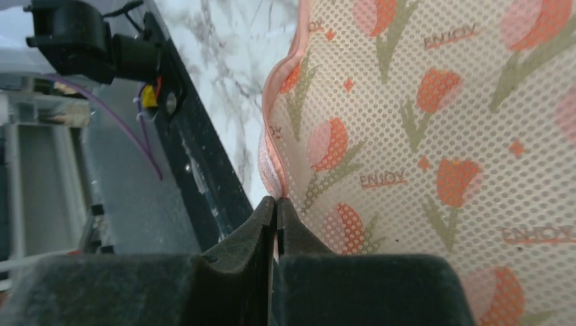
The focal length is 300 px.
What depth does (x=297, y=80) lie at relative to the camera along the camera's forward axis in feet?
0.685

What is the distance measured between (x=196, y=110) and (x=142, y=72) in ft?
0.397

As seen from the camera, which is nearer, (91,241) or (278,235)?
(278,235)

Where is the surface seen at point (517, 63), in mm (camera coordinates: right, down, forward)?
(116, -52, 148)

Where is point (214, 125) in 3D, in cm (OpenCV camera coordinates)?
(-9.2, -4.9, 36.0)

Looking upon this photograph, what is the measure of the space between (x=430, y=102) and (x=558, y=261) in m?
0.099

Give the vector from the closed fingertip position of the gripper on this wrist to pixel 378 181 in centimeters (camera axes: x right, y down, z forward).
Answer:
(6.1, -0.8, 3.2)

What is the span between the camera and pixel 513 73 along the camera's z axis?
14.9 centimetres

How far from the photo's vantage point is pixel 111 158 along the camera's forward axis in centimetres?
67.8

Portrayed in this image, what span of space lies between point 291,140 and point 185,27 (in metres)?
0.307

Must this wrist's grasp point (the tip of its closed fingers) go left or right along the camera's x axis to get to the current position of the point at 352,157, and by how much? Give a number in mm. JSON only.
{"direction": "right", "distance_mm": 46}

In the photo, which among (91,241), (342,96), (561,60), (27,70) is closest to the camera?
(561,60)

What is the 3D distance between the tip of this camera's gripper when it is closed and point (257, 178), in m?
0.158

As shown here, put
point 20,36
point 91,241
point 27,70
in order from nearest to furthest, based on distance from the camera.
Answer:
1. point 20,36
2. point 27,70
3. point 91,241

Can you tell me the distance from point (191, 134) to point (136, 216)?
0.273 meters

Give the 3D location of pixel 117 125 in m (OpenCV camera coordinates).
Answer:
(-0.372, -0.084, 0.630)

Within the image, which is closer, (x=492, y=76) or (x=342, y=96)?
(x=492, y=76)

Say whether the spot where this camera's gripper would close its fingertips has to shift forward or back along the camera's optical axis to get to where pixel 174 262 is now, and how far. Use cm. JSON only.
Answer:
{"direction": "back", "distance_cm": 11.6}

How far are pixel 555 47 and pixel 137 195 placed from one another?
0.603m

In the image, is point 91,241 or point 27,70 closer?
point 27,70

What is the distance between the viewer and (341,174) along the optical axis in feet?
0.624

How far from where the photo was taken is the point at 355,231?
0.182 metres

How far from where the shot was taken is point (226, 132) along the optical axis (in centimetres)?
34.3

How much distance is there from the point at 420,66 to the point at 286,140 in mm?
95

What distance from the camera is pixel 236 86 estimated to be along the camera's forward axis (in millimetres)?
328

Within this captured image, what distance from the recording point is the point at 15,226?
163.3cm

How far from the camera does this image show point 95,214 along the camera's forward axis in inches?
29.00
